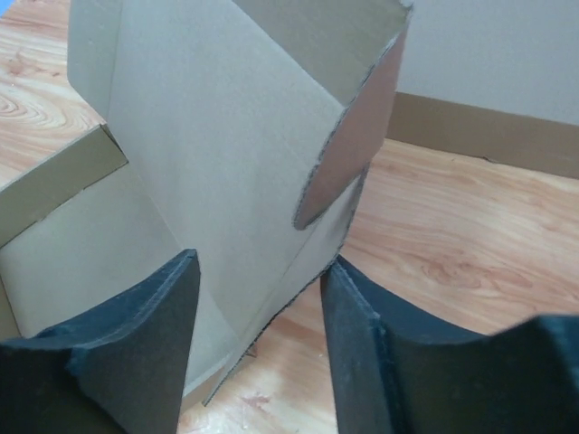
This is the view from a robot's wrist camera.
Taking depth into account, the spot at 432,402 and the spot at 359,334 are 1.4 inches apart.
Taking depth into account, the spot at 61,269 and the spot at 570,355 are 16.8 inches apart.
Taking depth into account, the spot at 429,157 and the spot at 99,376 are 14.5 inches apart.
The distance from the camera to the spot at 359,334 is 3.6 inches.
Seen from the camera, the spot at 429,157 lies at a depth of 14.9 inches.
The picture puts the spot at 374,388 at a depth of 3.1 inches.
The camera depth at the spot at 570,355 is 1.4 inches.
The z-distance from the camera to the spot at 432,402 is 2.2 inches.
